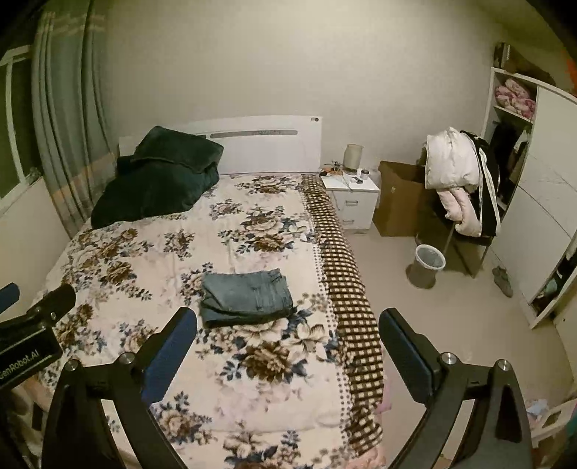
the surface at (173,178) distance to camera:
4.2 ft
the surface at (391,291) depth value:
4.9 ft
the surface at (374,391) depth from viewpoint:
1.8 ft
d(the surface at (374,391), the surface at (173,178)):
5.0 ft
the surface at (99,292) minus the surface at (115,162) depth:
-2.8 ft
